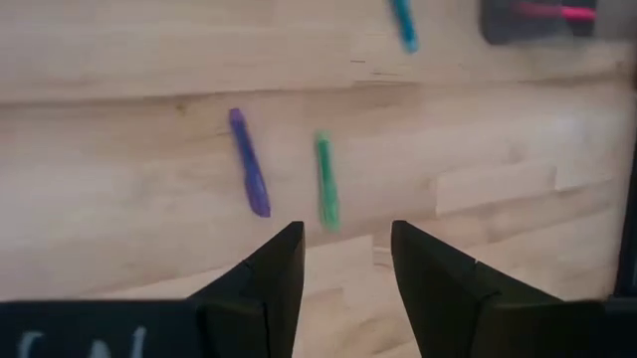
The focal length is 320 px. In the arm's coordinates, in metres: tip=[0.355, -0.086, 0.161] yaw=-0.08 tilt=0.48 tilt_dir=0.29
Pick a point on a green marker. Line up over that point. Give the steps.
Green marker: at (330, 217)
Spot straight below the gripper: (243, 173)
Gap right in the picture ~ 0.077 m
Gap up in the picture ~ -0.046 m
Picture right, in the arm's axes = (cos(yaw), sin(yaw)) = (cos(-0.08), sin(-0.08)) = (0.997, -0.080)
Picture up, in the arm's axes = (-sin(yaw), cos(yaw)) = (0.080, 0.997)
Move = gap right * picture right + gap up * picture up = 0.077 * (0.997, -0.080) + (-0.046) * (0.080, 0.997) = (0.073, -0.052) m
Target = tip + move = (0.355, -0.086) + (0.073, -0.052) = (0.428, -0.138) m
Distance to move = sqrt(0.073**2 + (-0.052)**2) = 0.090 m
Lined up already (within 0.02 m)? 0.090 >= 0.02, so no
